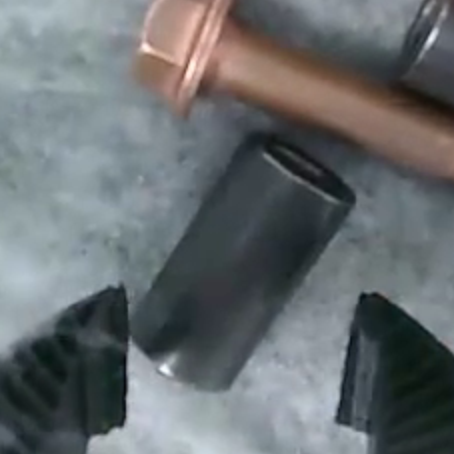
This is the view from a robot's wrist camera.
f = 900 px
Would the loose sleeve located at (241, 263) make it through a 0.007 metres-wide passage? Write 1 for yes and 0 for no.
0
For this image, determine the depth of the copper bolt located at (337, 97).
0.123 metres
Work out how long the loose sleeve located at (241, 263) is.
0.038 metres
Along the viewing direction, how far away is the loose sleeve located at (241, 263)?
0.125 metres
